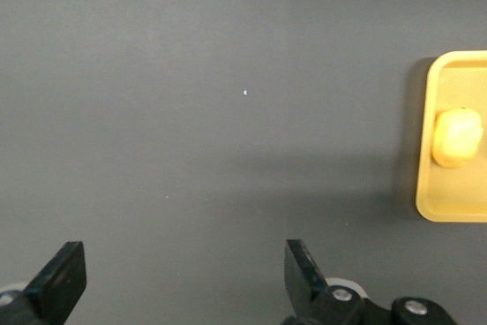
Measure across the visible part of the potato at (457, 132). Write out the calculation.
True span ≈ 8.7 cm
Edges: (453, 166), (461, 108)
Apparent span = sqrt((461 - 453)^2 + (166 - 108)^2) = 59 px
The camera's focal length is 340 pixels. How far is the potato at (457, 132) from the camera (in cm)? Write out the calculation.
Distance from the camera = focal length * true span / apparent span = 340 * 8.7 / 59 = 50.1 cm
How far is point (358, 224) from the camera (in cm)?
57.3
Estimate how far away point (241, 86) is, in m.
0.546
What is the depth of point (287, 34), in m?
0.528
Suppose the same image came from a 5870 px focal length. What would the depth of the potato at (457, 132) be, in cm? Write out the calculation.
Distance from the camera = focal length * true span / apparent span = 5870 * 8.7 / 59 = 865.6 cm
